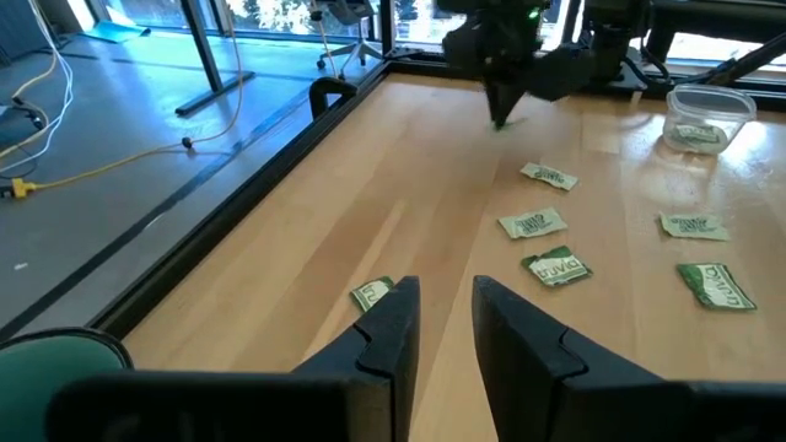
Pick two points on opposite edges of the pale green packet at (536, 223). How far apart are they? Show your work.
Real span ~ 6.1 cm
Opposite edges: (504, 230), (560, 218)
Span in pixels = sqrt((560 - 504)**2 + (230 - 218)**2) = 57 px
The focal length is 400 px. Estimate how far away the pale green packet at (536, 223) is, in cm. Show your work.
Depth = focal length * real span / span in pixels = 400 * 6.1 / 57 = 42.8 cm
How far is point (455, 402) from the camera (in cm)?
26.4
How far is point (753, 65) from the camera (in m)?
0.550
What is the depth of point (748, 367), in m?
0.277
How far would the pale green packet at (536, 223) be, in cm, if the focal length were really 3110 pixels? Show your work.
Depth = focal length * real span / span in pixels = 3110 * 6.1 / 57 = 332.8 cm
